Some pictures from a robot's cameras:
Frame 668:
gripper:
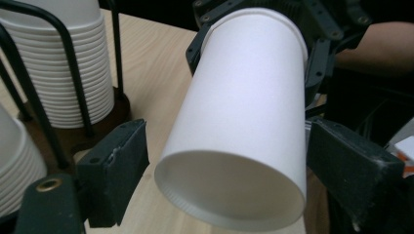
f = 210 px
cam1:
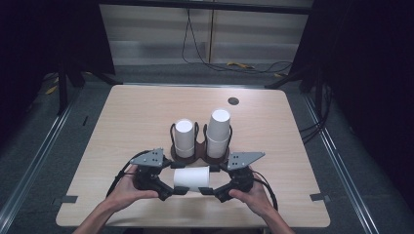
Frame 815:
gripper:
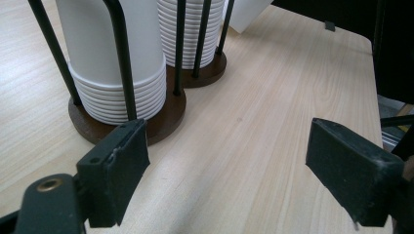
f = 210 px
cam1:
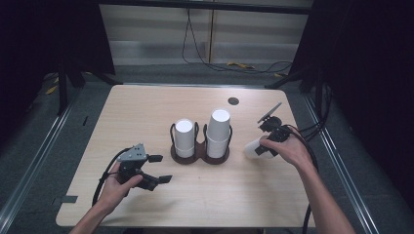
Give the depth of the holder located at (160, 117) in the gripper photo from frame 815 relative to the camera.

7.6 in

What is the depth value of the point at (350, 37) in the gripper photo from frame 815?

17.4 in

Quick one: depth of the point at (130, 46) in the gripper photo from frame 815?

5.3 in

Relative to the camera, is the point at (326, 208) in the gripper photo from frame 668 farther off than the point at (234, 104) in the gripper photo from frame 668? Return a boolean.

true

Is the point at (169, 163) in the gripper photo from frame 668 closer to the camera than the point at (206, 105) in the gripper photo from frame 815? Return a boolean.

true

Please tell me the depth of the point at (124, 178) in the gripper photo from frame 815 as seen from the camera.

3.0 in

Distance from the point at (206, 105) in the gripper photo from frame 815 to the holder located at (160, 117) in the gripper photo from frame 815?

2.2 in

